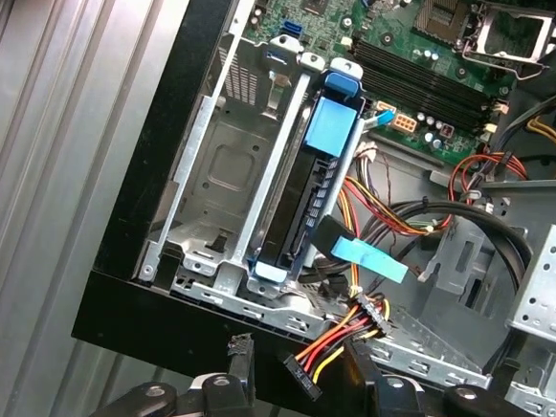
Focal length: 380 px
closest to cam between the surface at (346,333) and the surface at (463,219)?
the surface at (346,333)
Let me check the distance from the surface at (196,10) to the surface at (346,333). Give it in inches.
7 inches
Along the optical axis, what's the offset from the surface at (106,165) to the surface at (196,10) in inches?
-7 inches
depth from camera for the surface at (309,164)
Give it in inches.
8 inches
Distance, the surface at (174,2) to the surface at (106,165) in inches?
6 inches
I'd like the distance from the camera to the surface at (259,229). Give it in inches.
8 inches
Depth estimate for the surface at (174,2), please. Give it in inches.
14 inches
